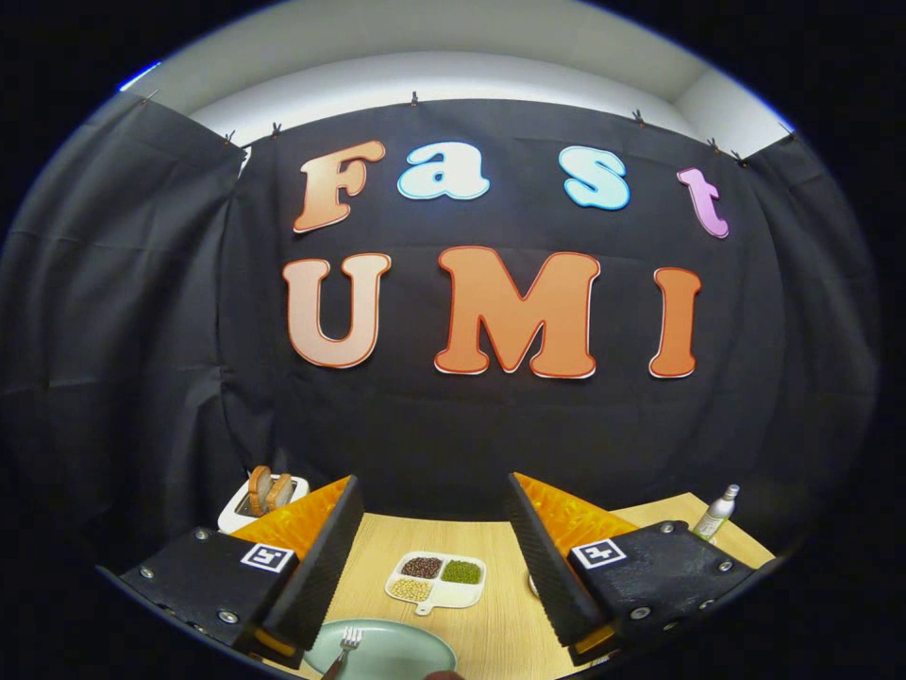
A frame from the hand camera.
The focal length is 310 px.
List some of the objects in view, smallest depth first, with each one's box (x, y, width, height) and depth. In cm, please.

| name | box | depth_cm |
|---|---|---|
| bread | [248, 466, 25, 51] | 37.8 |
| bread | [264, 474, 30, 38] | 38.9 |
| blue letter | [559, 146, 70, 65] | 57.2 |
| orange letter | [649, 267, 52, 112] | 58.8 |
| orange letter | [434, 246, 166, 133] | 63.5 |
| blue letter | [397, 142, 93, 58] | 64.3 |
| orange letter | [294, 141, 91, 92] | 69.9 |
| orange letter | [283, 253, 108, 115] | 72.0 |

